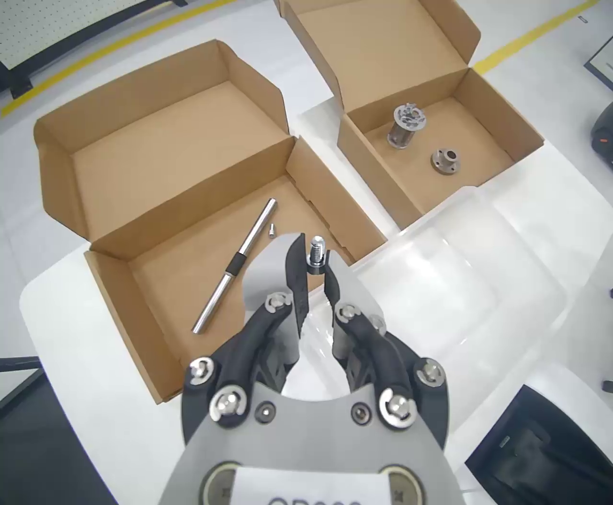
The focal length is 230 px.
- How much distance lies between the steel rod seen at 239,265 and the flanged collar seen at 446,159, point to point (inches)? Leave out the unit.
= 15.6
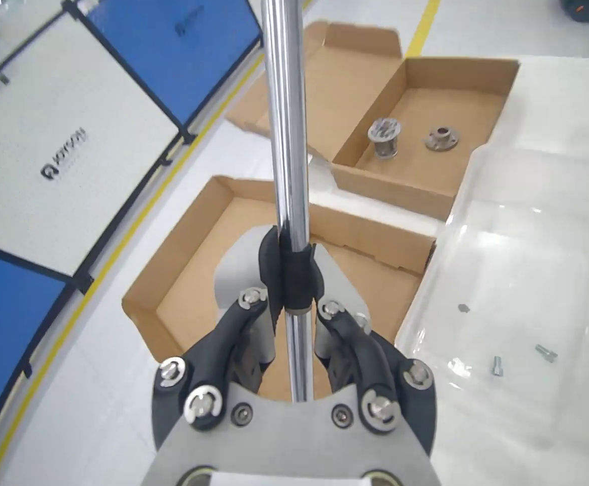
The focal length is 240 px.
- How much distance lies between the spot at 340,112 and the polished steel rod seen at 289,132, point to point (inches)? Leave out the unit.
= 16.7
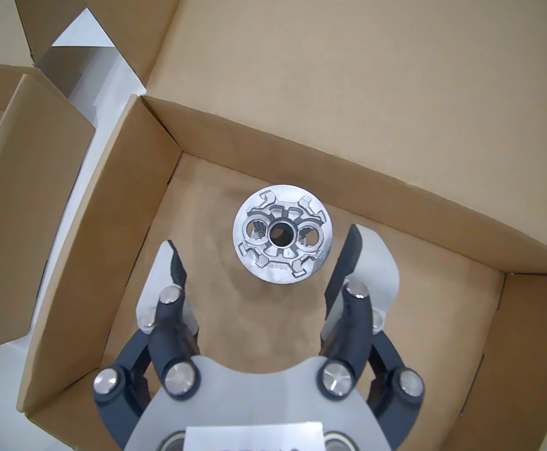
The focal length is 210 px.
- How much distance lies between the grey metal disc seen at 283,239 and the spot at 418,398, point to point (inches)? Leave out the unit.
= 3.4
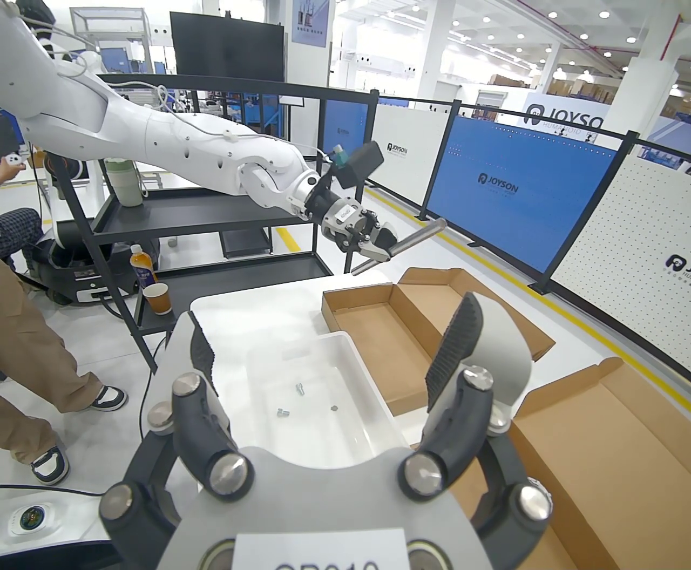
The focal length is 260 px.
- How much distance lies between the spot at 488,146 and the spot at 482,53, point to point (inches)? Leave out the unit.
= 135.9
